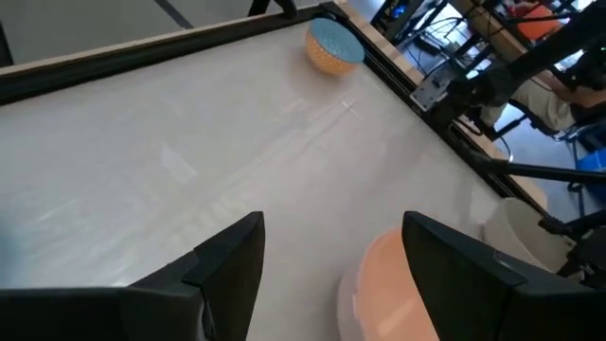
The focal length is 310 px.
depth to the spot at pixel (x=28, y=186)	28.9 cm
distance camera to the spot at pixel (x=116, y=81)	39.8 cm
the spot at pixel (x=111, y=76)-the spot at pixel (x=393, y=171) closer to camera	the spot at pixel (x=111, y=76)
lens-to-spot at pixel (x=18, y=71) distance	33.8 cm
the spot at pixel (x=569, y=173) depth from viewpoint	63.8 cm
